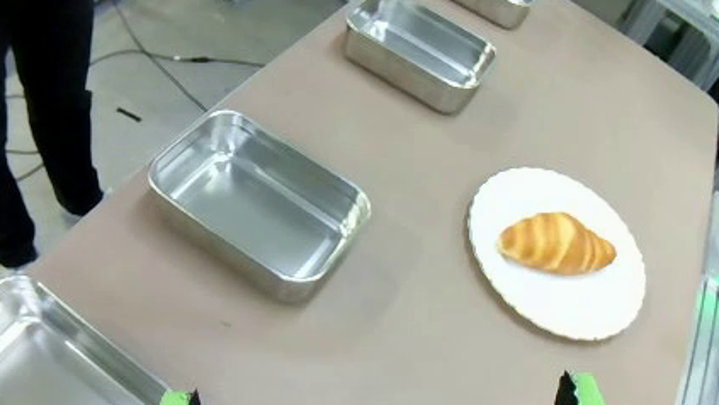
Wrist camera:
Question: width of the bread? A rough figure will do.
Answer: approx. 7 cm

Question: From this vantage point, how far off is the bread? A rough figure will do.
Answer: approx. 61 cm

